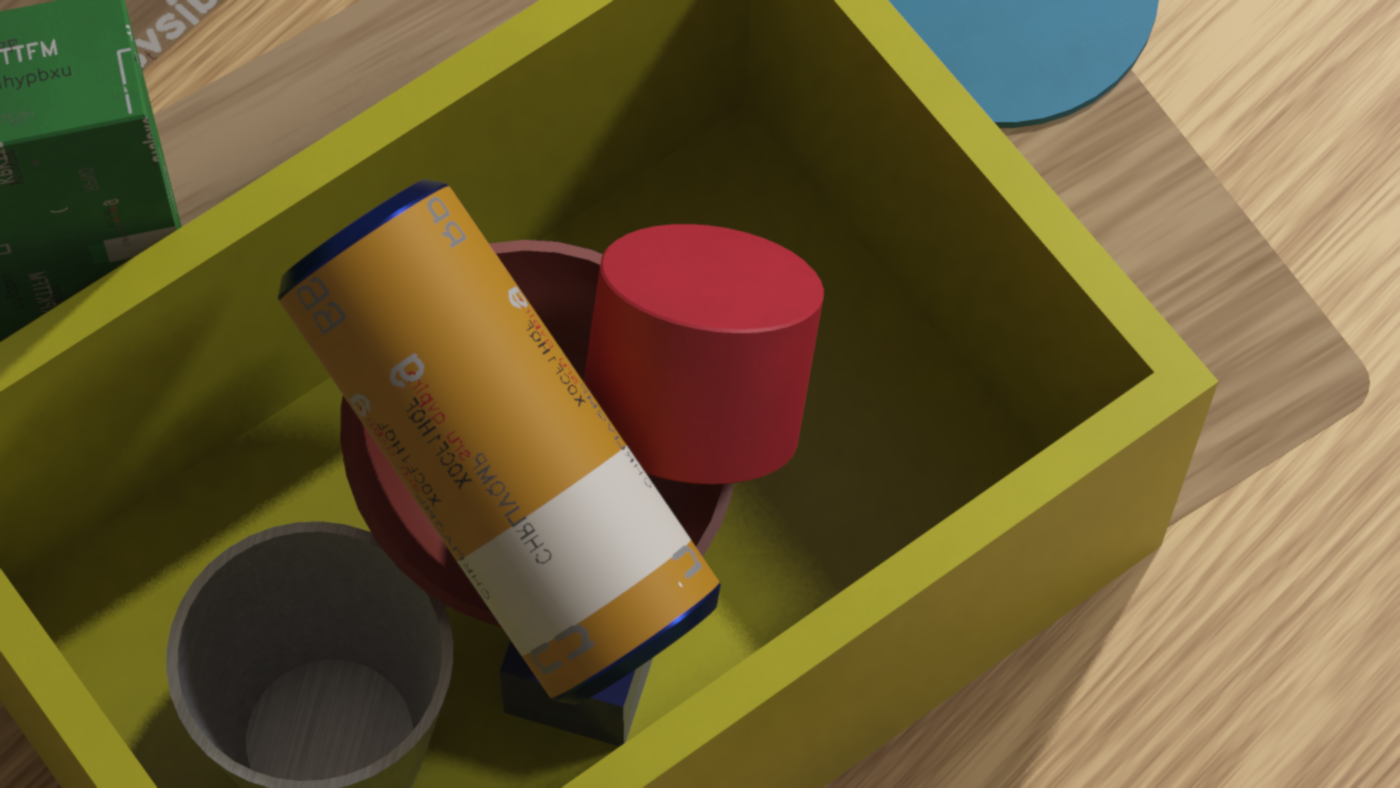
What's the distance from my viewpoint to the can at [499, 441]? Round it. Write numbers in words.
Ninety-five centimetres.
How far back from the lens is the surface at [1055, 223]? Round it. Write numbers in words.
One hundred two centimetres.
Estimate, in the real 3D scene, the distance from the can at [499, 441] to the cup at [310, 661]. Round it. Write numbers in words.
Sixteen centimetres.
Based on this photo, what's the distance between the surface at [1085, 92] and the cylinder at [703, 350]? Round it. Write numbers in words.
Twenty-four centimetres.
